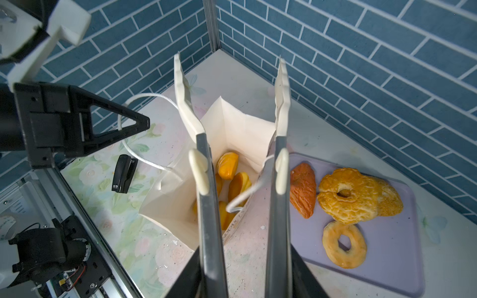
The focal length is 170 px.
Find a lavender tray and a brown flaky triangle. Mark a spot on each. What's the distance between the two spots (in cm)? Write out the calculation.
Lavender tray: at (387, 271), depth: about 42.3 cm
Brown flaky triangle: at (303, 189), depth: about 45.5 cm
Difference across the image: about 27.5 cm
Depth difference = 45.5 - 42.3 = 3.2 cm
Straight-line distance = sqrt(difference across the image^2 + depth difference^2) = sqrt(27.5^2 + 3.2^2) = 27.7 cm
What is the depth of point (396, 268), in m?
0.43
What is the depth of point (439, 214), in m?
0.48
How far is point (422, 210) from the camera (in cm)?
48.2
